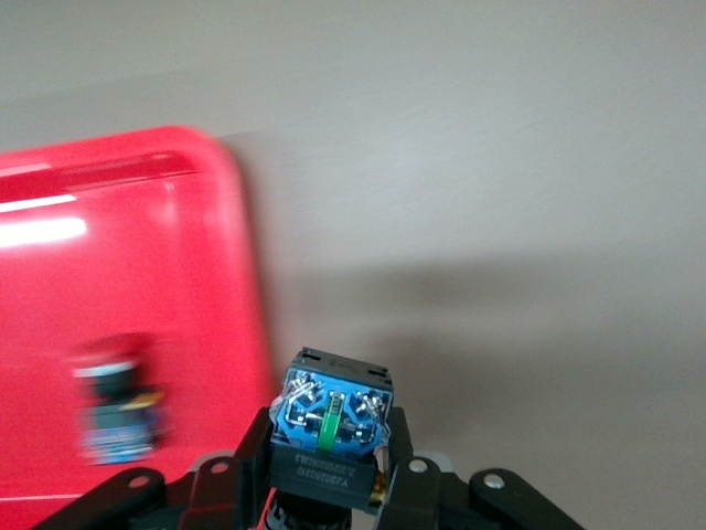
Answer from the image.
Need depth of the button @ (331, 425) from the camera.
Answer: About 12.6 centimeters.
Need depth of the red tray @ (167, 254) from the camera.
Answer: About 28.0 centimeters.
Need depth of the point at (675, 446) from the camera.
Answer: About 25.1 centimeters.
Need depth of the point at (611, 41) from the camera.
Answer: About 23.3 centimeters.
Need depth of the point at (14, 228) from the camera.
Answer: About 29.3 centimeters.
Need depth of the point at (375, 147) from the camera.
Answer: About 25.6 centimeters.
